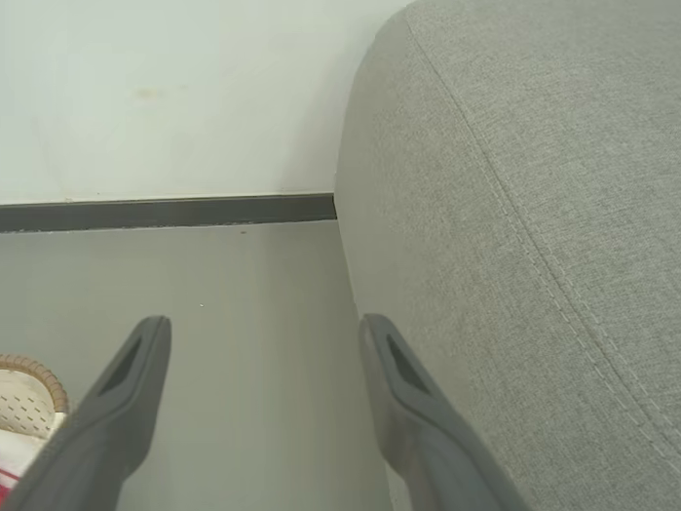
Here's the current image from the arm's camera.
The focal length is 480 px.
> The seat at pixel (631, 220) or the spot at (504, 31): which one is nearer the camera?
Looks like the seat at pixel (631, 220).
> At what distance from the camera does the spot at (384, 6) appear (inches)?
It's roughly 21.4 in from the lens.
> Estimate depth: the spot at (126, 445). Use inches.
Roughly 3.0 in.
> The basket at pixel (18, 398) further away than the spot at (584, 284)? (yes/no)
Yes.
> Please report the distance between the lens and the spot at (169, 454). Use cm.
Looks like 45.3 cm.
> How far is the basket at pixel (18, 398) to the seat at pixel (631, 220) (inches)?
17.8 in
